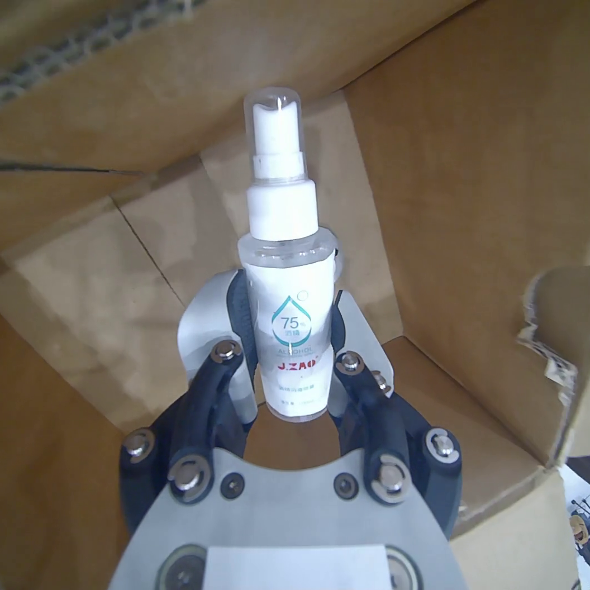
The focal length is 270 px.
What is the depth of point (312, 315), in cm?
11.4
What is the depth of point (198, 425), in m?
0.072
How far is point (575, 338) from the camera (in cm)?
11.7
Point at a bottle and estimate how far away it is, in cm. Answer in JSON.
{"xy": [286, 252], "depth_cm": 10.3}
